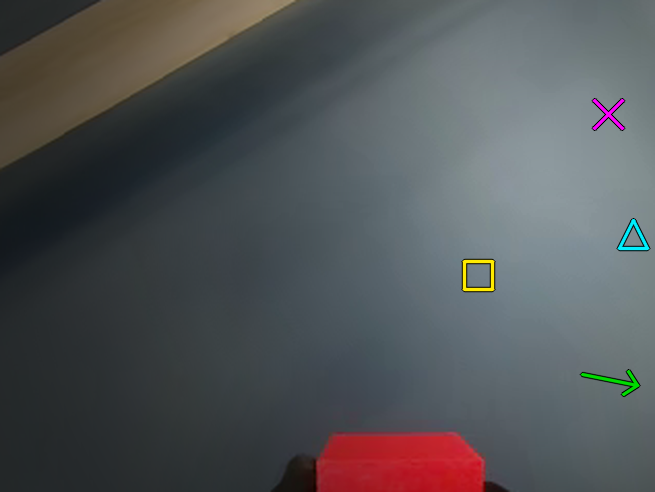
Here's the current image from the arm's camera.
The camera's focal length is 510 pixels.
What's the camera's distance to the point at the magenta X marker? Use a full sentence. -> The distance from the camera to the point at the magenta X marker is 26.1 cm.
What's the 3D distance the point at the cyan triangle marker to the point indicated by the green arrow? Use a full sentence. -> Taking depth into account, the point at the cyan triangle marker and the point indicated by the green arrow are 7.4 cm apart.
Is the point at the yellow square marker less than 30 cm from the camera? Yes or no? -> yes
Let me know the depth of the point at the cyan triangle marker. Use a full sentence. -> The point at the cyan triangle marker is at a depth of 24.2 cm.
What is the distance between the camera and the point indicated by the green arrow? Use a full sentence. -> The distance from the camera to the point indicated by the green arrow is 22.0 cm.
